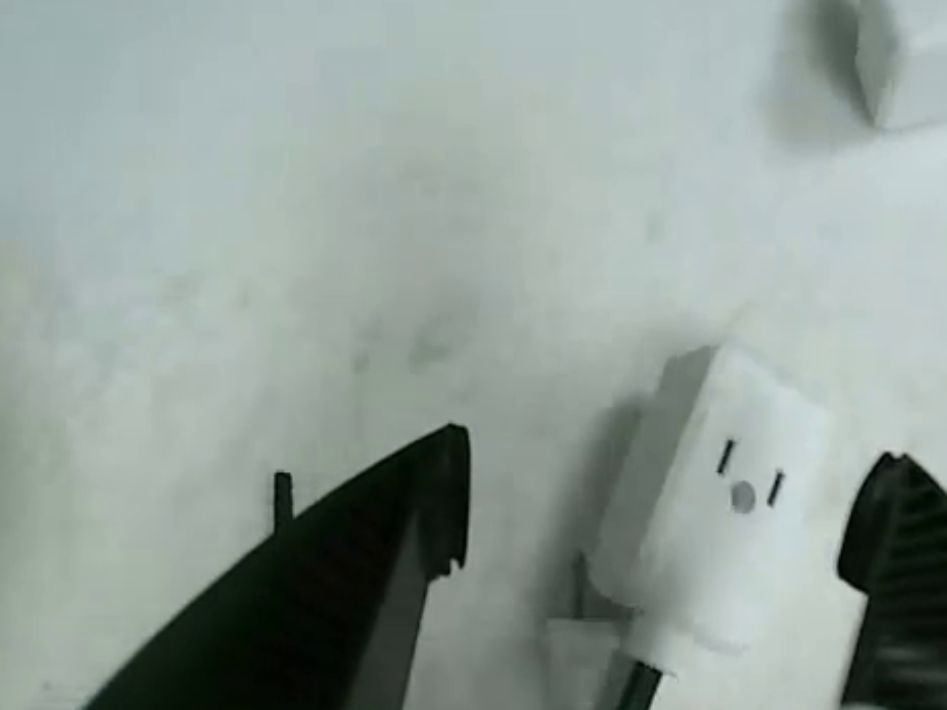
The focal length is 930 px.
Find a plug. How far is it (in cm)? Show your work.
Location: (702, 526)
Endpoints: (645, 662), (765, 368)
Size in the image = sqrt((765 - 645)^2 + (662 - 368)^2) = 318 px
Physical size ≈ 5.9 cm
Distance = focal length * physical size / size in the image = 930 * 5.9 / 318 = 17.3 cm
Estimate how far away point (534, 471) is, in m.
0.205
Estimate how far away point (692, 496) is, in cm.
17.1
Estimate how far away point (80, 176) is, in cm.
28.7
